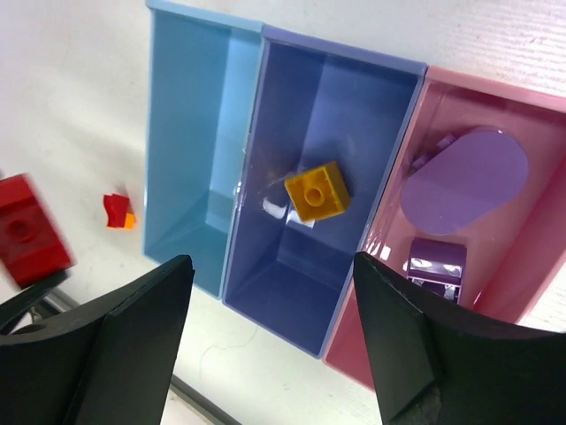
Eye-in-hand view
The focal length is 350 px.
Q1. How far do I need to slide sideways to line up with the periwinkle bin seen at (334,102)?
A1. Right by 3.8 centimetres.

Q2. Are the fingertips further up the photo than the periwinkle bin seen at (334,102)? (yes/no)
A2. No.

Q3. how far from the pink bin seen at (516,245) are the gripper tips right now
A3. About 13.8 centimetres.

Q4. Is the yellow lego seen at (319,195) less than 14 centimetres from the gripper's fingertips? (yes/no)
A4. Yes.

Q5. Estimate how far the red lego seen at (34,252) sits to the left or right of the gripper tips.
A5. Left by 13.5 centimetres.

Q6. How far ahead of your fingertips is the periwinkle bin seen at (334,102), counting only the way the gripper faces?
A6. About 11.8 centimetres.

